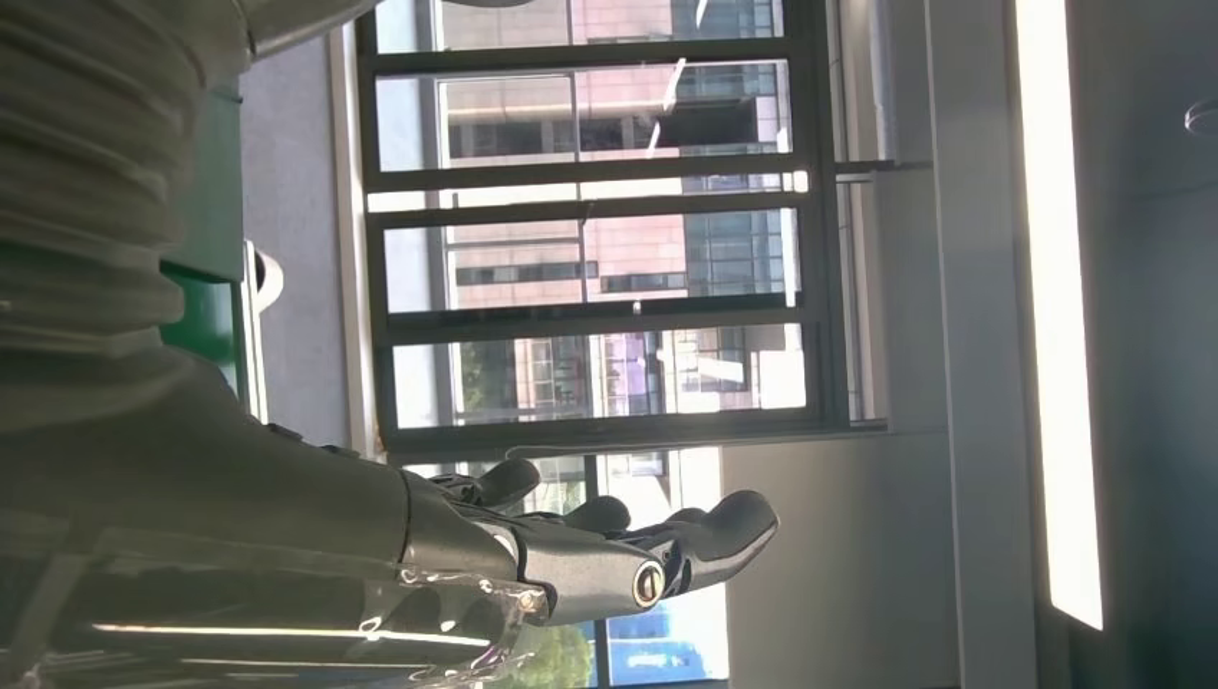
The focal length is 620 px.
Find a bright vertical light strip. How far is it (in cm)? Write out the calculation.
Position in the image: (1060, 316)
Opposite edges: (1032, 315), (1083, 312)
Size in the image = sqrt((1083 - 1032)^2 + (315 - 312)^2) = 51 px
Real size ≈ 9.8 cm
Depth = focal length * real size / size in the image = 620 * 9.8 / 51 = 119.1 cm
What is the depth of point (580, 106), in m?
2.157
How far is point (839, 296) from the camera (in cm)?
207.9
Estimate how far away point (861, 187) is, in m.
2.060
